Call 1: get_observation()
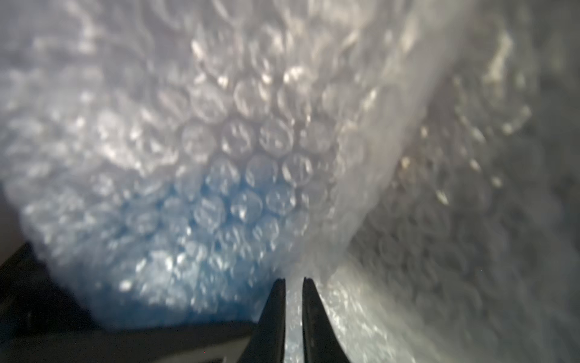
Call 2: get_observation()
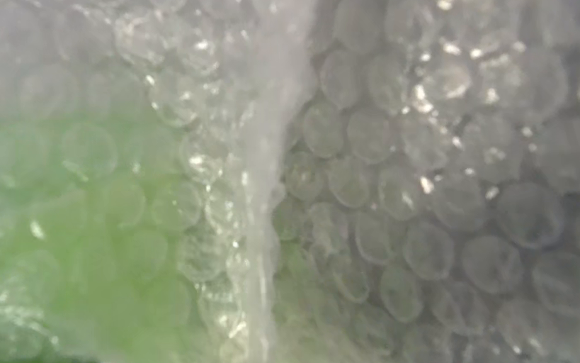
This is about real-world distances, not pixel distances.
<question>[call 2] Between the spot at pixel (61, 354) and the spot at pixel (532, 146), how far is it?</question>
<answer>98 millimetres</answer>
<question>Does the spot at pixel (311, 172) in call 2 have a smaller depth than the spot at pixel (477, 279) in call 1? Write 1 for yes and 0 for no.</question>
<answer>0</answer>
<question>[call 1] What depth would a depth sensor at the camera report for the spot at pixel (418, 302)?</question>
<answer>78 millimetres</answer>
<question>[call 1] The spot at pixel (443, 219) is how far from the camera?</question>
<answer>63 millimetres</answer>
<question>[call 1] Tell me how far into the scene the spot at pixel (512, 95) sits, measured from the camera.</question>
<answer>44 millimetres</answer>
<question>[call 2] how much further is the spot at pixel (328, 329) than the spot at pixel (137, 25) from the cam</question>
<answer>28 millimetres</answer>
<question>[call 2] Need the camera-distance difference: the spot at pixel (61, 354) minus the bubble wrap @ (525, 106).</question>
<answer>29 millimetres</answer>
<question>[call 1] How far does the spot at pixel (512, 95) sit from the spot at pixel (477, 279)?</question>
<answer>49 millimetres</answer>
